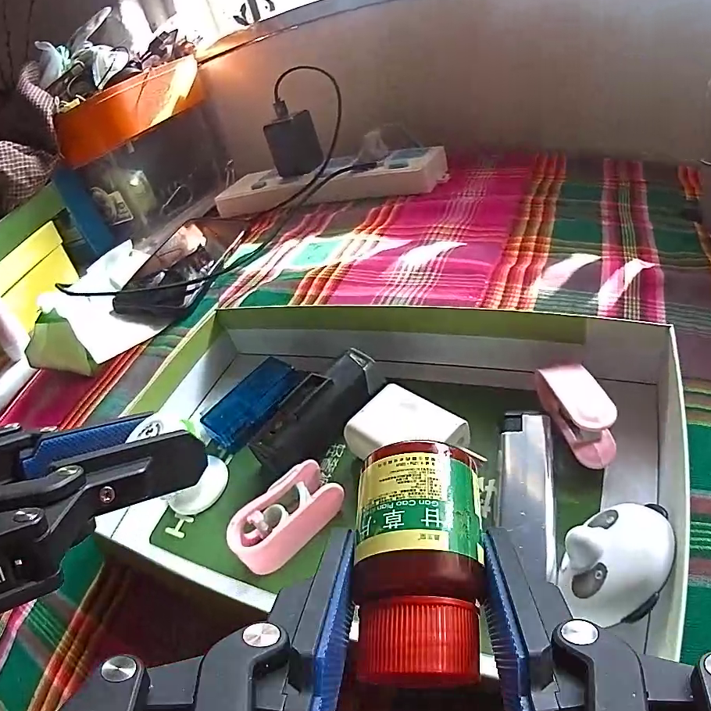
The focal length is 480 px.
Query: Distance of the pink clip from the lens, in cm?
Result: 17.9 cm
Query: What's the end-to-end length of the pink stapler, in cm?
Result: 4.5 cm
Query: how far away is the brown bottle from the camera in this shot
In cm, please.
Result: 10.7 cm
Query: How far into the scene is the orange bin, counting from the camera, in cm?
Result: 41.2 cm
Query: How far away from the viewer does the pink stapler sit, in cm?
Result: 17.3 cm
